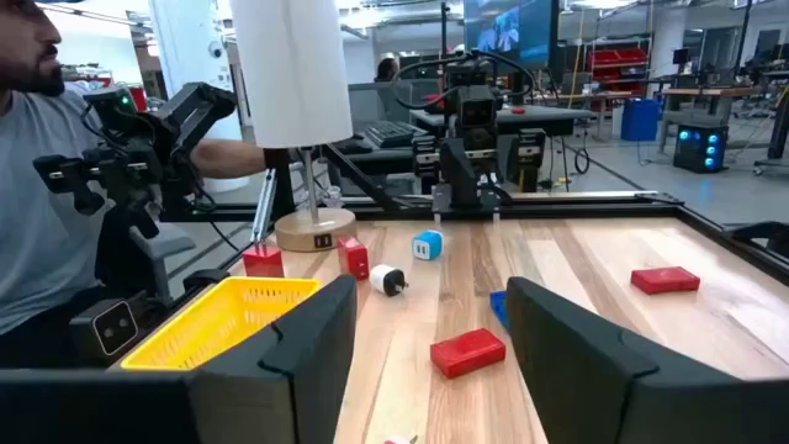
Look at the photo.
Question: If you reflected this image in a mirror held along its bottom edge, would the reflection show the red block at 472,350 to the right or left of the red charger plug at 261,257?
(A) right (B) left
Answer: A

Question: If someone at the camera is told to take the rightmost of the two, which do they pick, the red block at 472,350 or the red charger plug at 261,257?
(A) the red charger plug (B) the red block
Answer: B

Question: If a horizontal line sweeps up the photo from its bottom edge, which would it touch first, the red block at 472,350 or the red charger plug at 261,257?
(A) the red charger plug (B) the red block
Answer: B

